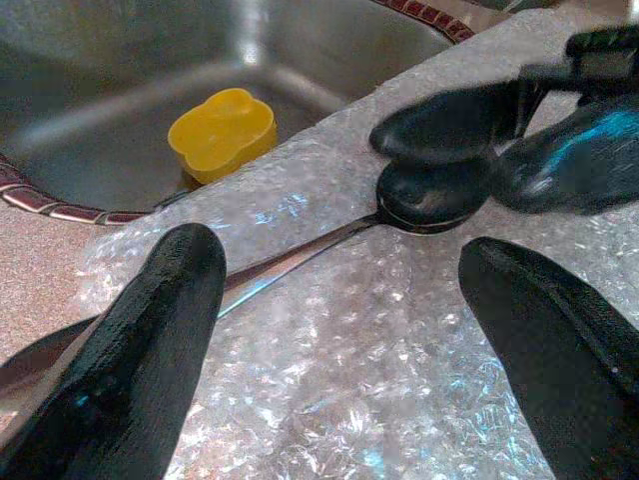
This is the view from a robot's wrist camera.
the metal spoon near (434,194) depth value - 6 inches.
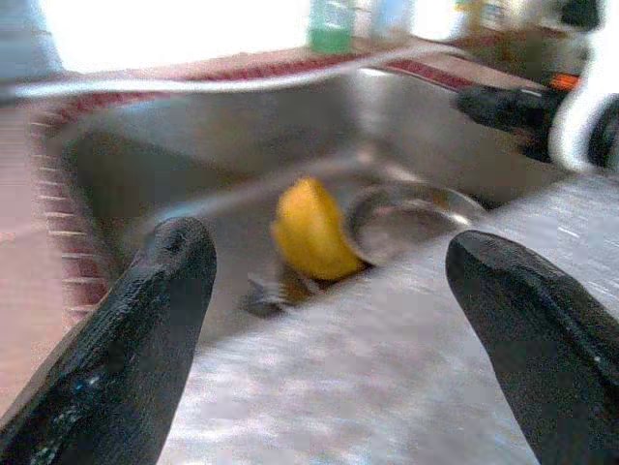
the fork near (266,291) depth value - 15 inches.
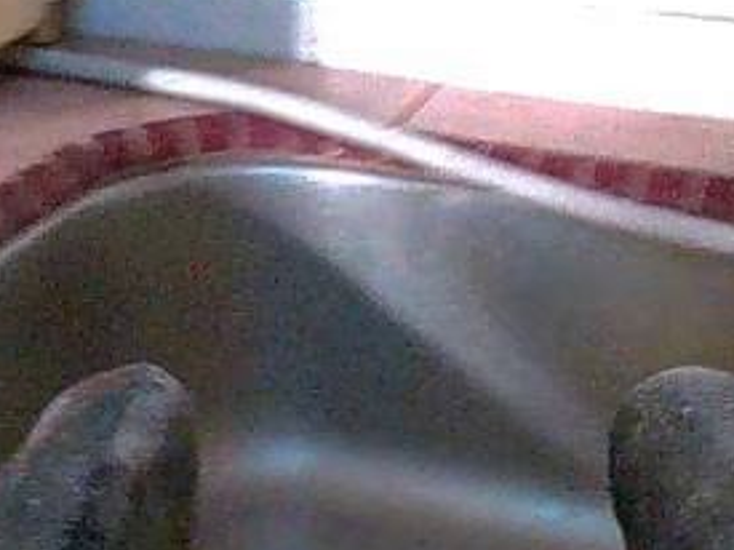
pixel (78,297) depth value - 15 inches.
